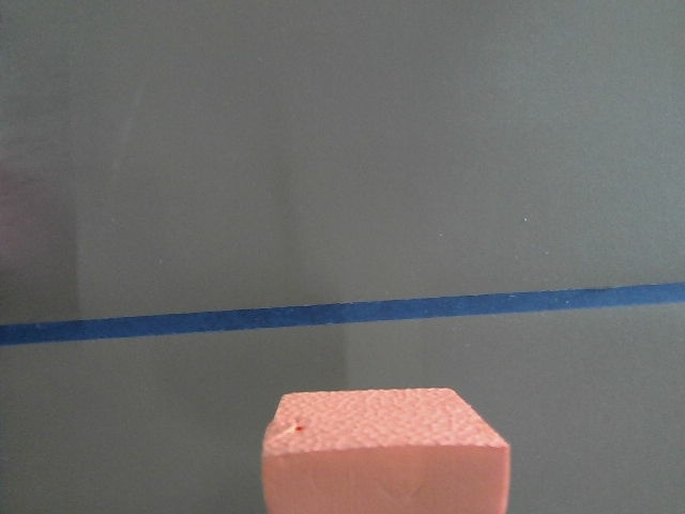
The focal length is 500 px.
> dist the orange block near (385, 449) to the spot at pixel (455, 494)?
That's roughly 1.7 cm.
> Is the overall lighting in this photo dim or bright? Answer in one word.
Dim
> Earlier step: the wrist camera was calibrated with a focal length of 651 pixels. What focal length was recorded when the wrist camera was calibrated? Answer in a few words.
651 pixels
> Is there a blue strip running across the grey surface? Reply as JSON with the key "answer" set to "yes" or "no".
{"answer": "yes"}
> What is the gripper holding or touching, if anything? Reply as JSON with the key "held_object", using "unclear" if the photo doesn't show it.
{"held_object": "unclear"}
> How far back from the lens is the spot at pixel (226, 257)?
24.3 cm or so.
